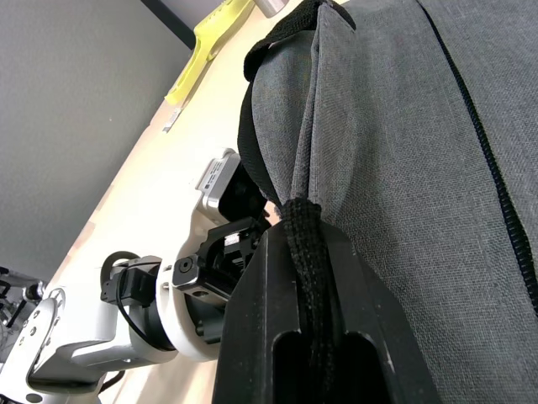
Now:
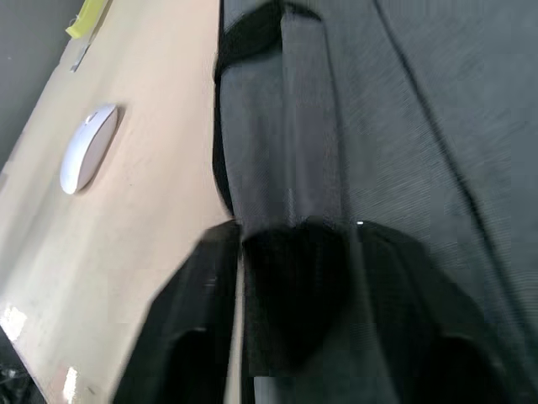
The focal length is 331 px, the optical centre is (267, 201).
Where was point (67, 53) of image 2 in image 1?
[159, 115]
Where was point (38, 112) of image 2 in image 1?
[127, 166]
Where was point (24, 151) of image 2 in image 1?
[113, 202]
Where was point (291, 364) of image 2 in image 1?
out of view
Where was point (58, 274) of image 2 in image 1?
hidden
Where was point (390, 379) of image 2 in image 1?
on the gripper
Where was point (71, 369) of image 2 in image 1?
out of view
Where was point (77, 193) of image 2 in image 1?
hidden
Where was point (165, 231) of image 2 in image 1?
hidden
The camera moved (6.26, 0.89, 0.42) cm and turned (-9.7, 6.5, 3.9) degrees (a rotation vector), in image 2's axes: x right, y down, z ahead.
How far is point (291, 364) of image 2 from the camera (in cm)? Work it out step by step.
Match in image 1: out of view, so can't triangulate
Depth ~ 9.4 cm
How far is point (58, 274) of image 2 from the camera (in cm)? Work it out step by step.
Match in image 1: hidden, so can't triangulate
Depth ~ 29.4 cm
